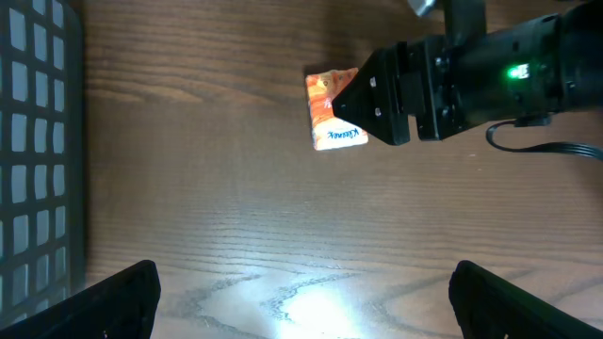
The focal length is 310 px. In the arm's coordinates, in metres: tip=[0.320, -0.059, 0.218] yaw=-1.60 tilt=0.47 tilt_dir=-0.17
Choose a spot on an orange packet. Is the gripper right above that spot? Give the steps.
Orange packet: pixel (335, 135)
Spot straight below the gripper: (287, 203)
Offset right in the picture ≈ 0.044 m
Offset up in the picture ≈ 0.069 m
Picture right, in the arm's axes = (cos(yaw), sin(yaw)) = (cos(-1.60), sin(-1.60)) = (-0.029, -1.000)
Picture up, in the arm's axes = (-sin(yaw), cos(yaw)) = (1.000, -0.029)
Move = offset right * picture right + offset up * picture up = 0.044 * (-0.029, -1.000) + 0.069 * (1.000, -0.029) = (0.068, -0.046) m
New position = tip + move = (0.320, -0.059) + (0.068, -0.046) = (0.388, -0.105) m
Distance to move = sqrt(0.068^2 + (-0.046)^2) = 0.082 m
Lined up (within 0.02 m)? 0.082 >= 0.02, so no
